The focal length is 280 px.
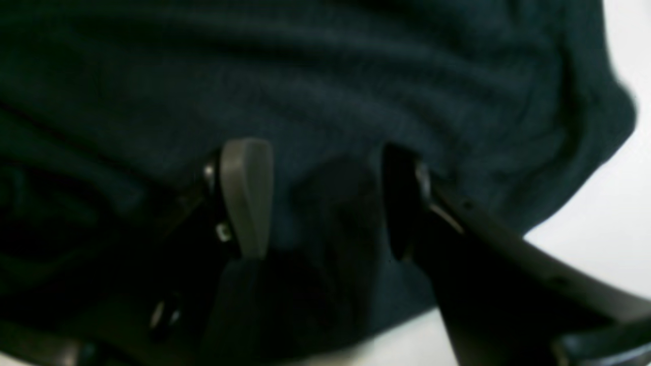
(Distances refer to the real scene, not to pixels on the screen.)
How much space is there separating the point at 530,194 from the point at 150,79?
173 mm

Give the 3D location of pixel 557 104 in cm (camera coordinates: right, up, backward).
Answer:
(10.4, 3.6, -12.4)

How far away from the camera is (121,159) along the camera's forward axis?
12.0 centimetres

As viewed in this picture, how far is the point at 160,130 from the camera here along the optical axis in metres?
0.123

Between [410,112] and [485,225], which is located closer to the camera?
[485,225]

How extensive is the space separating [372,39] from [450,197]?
3.31 inches

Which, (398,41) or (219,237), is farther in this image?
(398,41)

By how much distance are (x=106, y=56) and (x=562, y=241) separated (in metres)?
0.227

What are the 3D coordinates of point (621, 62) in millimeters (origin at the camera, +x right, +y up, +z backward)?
(147, 60, -136)

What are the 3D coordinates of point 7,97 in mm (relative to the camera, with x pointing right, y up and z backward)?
(-140, 38, -119)

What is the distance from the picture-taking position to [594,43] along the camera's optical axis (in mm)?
129

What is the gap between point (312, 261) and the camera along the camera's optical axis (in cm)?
11.4

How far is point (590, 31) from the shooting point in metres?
0.131

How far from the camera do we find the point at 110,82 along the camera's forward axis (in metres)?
0.124

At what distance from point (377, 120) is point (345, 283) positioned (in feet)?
0.231

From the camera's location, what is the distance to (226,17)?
0.419 feet

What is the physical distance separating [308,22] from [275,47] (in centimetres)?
2.1

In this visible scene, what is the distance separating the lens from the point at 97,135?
12.1cm

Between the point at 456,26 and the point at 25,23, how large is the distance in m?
0.196

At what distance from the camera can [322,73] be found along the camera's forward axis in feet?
0.406

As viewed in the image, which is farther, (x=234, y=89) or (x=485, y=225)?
(x=234, y=89)
